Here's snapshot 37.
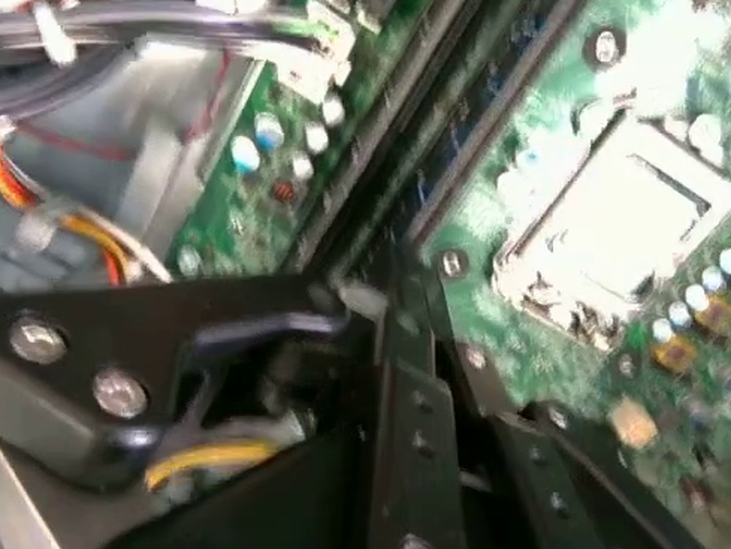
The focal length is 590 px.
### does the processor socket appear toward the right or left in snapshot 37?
right

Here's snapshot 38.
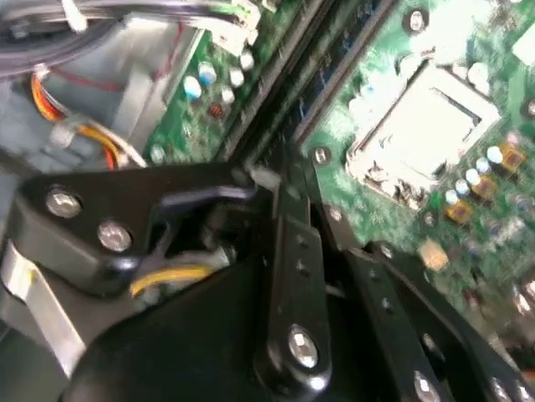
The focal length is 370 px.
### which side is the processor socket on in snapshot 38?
right

